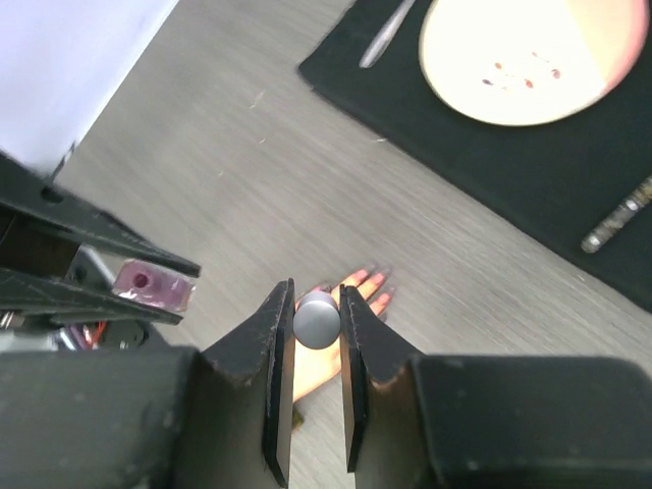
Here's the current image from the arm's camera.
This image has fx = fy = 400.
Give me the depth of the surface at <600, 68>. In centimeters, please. 38.8
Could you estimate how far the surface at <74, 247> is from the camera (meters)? 0.237
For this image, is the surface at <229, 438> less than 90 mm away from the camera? yes
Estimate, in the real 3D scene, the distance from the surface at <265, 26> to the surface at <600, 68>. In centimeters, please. 41.5
